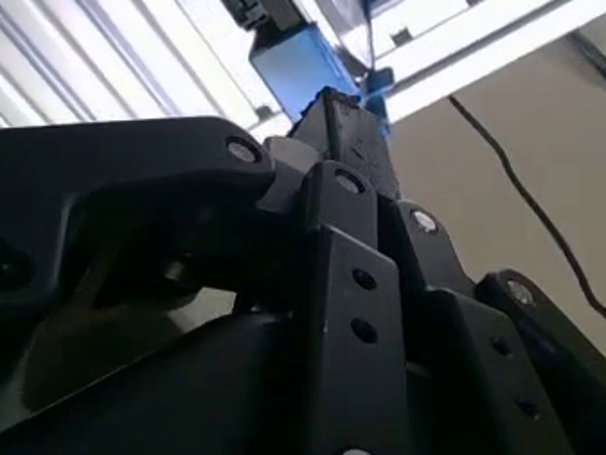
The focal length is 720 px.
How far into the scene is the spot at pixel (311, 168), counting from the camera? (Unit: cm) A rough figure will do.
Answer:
12 centimeters, roughly.
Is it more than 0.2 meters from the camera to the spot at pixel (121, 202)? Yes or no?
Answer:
no
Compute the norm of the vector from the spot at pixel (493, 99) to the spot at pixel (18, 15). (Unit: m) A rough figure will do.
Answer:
Best guess: 1.03 meters.
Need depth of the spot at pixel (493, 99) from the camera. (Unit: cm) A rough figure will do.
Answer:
The spot at pixel (493, 99) sits about 124 centimeters away.
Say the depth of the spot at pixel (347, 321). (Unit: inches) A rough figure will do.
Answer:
Looks like 3 inches.
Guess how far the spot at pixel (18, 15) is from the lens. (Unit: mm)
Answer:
Close to 343 millimeters.
